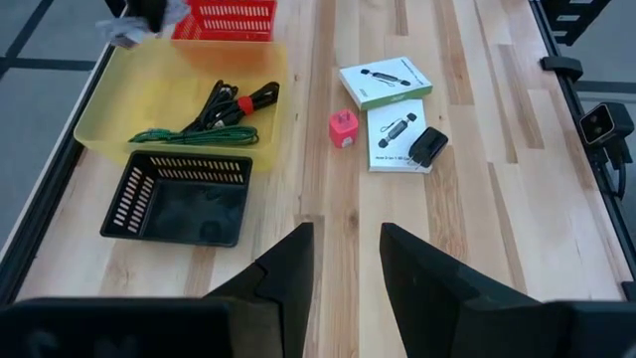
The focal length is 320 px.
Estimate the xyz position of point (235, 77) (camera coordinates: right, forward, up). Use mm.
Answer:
(-137, 519, 169)

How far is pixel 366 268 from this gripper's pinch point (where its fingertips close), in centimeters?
29.0

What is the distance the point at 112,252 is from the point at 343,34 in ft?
1.605

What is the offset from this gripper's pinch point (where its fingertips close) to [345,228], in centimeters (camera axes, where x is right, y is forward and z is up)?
(2.2, 29.8, -3.9)

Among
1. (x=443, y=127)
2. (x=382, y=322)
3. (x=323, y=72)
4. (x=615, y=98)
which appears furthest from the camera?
(x=615, y=98)

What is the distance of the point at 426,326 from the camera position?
0.072m

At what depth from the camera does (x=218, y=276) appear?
0.380m

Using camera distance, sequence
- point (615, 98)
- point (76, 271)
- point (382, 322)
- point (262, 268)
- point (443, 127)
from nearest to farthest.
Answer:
1. point (262, 268)
2. point (382, 322)
3. point (76, 271)
4. point (443, 127)
5. point (615, 98)

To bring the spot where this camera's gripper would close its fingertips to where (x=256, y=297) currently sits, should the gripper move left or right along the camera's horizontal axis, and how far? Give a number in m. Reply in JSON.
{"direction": "left", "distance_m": 0.022}

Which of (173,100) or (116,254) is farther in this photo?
(173,100)

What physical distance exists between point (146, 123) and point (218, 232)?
0.708 feet

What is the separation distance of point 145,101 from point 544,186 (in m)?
0.593

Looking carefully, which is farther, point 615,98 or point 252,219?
point 615,98

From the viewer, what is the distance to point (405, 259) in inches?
3.21

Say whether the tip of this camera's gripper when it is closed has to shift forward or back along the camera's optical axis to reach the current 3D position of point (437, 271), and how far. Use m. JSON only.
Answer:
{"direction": "back", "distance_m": 0.040}

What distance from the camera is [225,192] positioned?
426 mm

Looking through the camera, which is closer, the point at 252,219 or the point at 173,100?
the point at 252,219

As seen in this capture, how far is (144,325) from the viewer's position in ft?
0.116

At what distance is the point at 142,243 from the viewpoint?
0.399m

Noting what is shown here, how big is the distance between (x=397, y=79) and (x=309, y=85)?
13.8 centimetres

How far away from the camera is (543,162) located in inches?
17.57

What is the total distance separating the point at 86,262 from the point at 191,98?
0.878 feet

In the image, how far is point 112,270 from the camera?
38.3 centimetres

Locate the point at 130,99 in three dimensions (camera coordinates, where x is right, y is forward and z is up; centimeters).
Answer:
(-29.0, 48.9, 12.6)

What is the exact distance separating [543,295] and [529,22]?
0.487 meters

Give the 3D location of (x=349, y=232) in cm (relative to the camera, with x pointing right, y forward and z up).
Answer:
(3.7, 40.4, -6.3)

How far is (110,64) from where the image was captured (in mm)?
453
